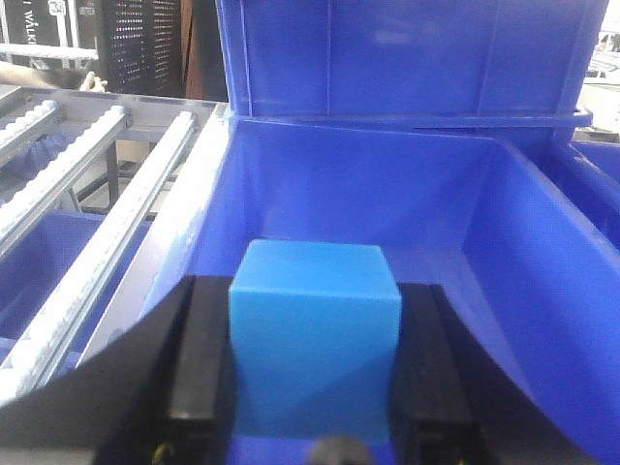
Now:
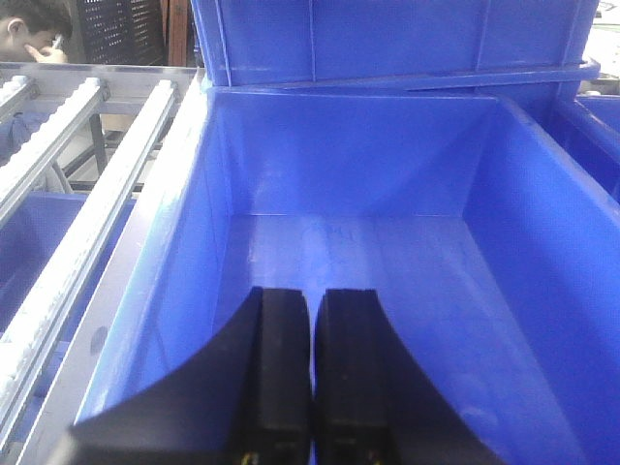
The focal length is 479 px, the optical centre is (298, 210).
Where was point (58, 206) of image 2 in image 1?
[76, 224]
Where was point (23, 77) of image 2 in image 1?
[53, 102]
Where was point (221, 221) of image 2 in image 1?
[234, 239]
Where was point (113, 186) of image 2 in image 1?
[133, 205]
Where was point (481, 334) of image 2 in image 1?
hidden
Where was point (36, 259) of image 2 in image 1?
[47, 275]
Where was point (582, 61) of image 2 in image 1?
[576, 109]
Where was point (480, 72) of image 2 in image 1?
[480, 114]
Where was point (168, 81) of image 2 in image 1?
[188, 113]
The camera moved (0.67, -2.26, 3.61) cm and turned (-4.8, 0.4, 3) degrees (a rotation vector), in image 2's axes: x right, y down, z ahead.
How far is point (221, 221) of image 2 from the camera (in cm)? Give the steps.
Match in image 1: (234, 239)
Lens distortion: small
Corrected for the turn = (234, 239) rotated by (4.8, -0.4, -3) degrees = (231, 202)
Parallax in y = 202 - 221 = -19 px
Pixels from centre = 202 - 210 = -8 px
Depth = (focal length * move down - pixels from centre * move ahead) / parallax = (479 * (-2.26) - (-8) * 3.61) / (-19) = (-1082.54 - (-28.88)) / (-19) = -1053.66 / (-19) = 55.5 cm
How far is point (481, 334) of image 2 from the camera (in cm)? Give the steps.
Match in image 1: hidden, so can't triangulate
Estimated depth ~ 48.4 cm
